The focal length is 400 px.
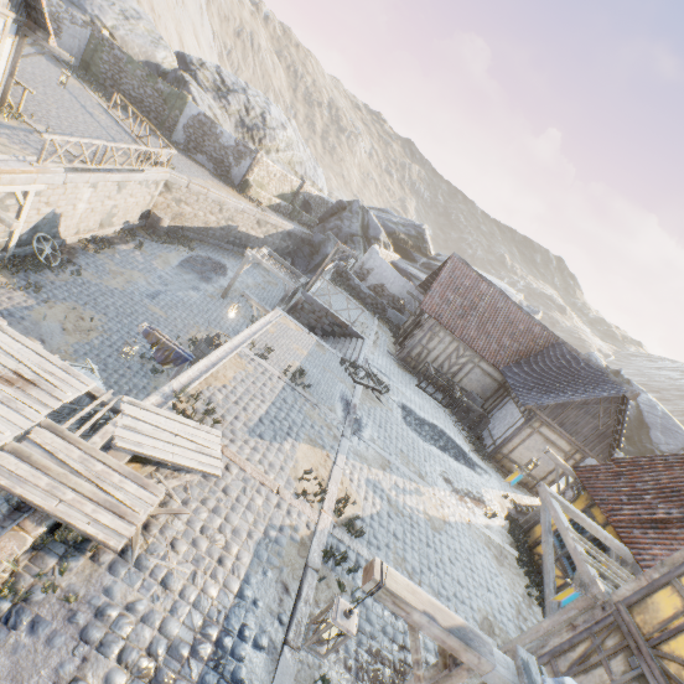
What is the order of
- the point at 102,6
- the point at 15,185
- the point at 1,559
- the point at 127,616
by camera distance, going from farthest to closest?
the point at 102,6, the point at 15,185, the point at 127,616, the point at 1,559

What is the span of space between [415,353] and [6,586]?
1885 cm

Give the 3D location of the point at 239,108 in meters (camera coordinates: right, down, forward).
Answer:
(-9.06, -20.59, 35.70)

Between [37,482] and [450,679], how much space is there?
5.44m

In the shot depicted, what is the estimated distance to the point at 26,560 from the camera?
179 inches

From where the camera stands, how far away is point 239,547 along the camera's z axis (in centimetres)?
648

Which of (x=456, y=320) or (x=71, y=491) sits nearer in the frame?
(x=71, y=491)

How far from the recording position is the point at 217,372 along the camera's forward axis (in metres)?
10.0

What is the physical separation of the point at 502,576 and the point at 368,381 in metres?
7.93

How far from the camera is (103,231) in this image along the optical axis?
18.5m

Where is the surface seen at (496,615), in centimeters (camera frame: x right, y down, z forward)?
(372, 660, 940)

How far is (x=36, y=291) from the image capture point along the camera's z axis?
42.3 feet

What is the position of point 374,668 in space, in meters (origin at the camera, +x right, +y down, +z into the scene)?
(0.54, 5.34, 6.28)

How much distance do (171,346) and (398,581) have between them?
8287 millimetres

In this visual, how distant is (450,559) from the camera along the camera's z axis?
10018 millimetres

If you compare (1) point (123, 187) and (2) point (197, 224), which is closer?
(1) point (123, 187)

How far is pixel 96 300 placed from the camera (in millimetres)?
14667

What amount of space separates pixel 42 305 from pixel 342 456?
10872 mm

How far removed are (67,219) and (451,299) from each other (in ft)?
58.0

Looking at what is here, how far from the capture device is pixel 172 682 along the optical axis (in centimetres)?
450

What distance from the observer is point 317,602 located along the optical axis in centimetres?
658

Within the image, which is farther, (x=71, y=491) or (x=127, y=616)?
(x=71, y=491)

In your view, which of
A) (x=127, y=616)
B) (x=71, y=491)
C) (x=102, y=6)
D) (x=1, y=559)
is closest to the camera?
(x=1, y=559)
